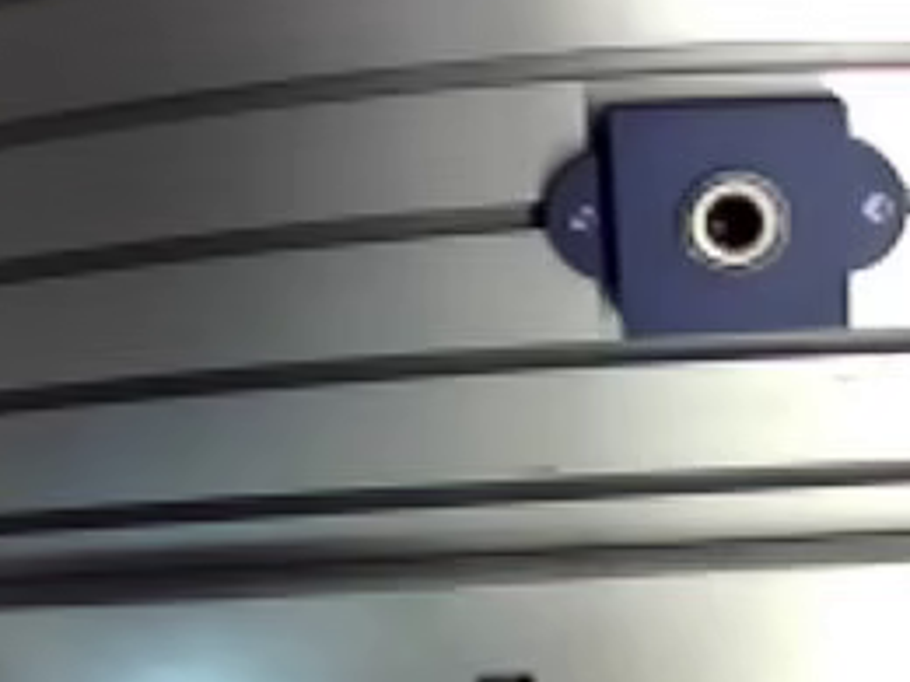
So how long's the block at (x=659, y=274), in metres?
~0.117 m.

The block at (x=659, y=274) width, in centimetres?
~7.6 cm.

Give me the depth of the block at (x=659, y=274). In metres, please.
~0.423 m.

